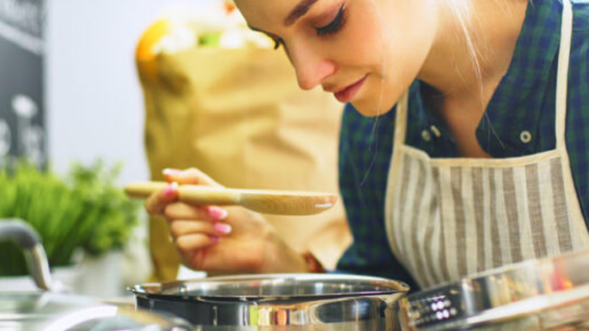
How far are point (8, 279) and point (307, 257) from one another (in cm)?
50

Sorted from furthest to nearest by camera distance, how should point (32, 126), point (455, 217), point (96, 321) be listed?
point (32, 126) > point (455, 217) > point (96, 321)

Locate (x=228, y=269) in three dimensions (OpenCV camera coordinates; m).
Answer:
(-0.08, 0.13, 1.05)

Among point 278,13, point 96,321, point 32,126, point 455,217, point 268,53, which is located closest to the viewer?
point 96,321

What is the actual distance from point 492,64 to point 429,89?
0.09 metres

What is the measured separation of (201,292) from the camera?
2.76ft

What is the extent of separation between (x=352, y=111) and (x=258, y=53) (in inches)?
12.1

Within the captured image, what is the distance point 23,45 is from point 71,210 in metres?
0.52

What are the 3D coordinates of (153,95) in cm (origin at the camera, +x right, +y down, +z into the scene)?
(-24, -12, 145)

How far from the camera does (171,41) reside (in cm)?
142

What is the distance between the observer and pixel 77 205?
4.92 feet

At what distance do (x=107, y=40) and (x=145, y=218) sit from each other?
52cm

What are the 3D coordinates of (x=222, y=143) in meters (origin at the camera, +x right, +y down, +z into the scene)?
(-0.12, -0.04, 1.39)

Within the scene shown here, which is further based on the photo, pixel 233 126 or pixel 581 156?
pixel 233 126

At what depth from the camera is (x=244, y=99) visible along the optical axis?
4.58ft

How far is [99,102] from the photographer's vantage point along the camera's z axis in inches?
82.0

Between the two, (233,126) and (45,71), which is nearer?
(233,126)

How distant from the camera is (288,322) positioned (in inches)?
26.3

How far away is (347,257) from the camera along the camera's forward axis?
1.15 meters

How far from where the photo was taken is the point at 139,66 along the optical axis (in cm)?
144

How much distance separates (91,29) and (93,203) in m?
0.66

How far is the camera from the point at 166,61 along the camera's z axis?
4.57ft

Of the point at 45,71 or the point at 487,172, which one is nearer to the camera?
the point at 487,172
